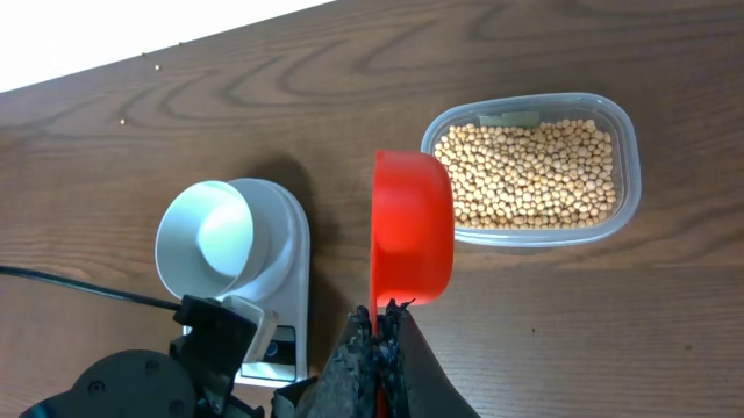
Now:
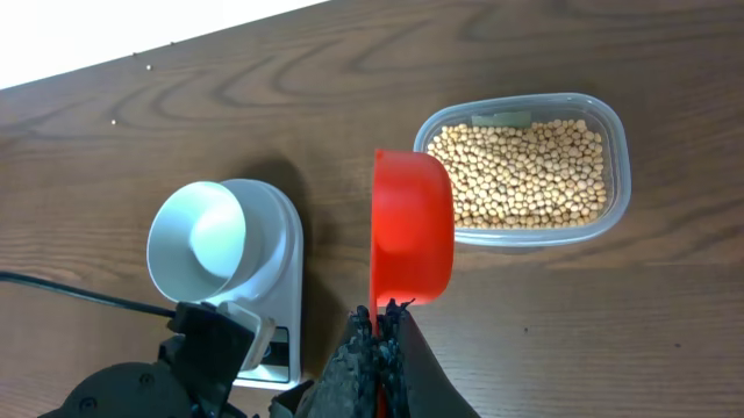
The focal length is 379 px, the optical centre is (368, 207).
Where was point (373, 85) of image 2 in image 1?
[380, 84]
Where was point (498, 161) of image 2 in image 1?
[505, 161]
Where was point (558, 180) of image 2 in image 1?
[567, 180]
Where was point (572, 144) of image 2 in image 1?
[581, 144]
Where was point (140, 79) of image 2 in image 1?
[148, 79]
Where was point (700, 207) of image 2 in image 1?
[712, 208]
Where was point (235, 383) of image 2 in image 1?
[242, 380]
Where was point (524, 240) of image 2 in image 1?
[532, 241]
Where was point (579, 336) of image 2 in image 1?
[587, 337]
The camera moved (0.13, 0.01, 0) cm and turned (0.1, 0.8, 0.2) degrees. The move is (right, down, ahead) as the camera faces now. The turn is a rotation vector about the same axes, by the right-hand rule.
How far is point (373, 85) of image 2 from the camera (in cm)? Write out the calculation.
Match in image 1: (380, 84)
Lens distortion: small
Corrected for the turn = (380, 84) rotated by (-0.1, -0.8, -0.2) degrees = (374, 85)
Parallax in x = 374 - 373 = 1 px, too small to triangulate
Estimated depth ≈ 43.7 cm
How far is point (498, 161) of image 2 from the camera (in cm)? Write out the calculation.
Match in image 1: (505, 161)
Lens distortion: small
Corrected for the turn = (505, 161) rotated by (-0.1, -0.8, -0.2) degrees = (499, 161)
Parallax in x = 499 - 498 = 1 px, too small to triangulate
Estimated depth ≈ 31.8 cm
